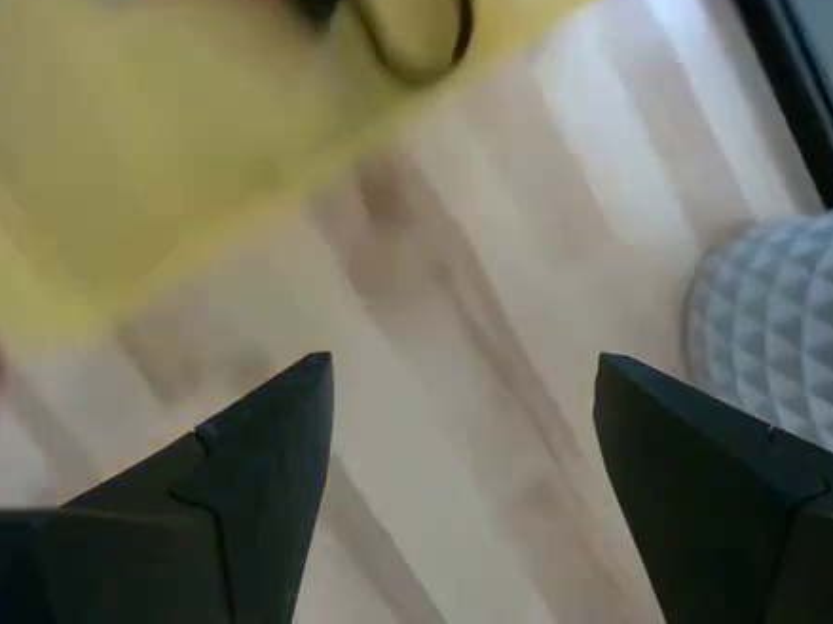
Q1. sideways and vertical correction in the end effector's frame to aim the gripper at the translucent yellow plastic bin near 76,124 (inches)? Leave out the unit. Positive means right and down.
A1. [-5.5, -1.2]

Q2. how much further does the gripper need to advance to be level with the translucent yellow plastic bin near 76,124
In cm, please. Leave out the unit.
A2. 14.3

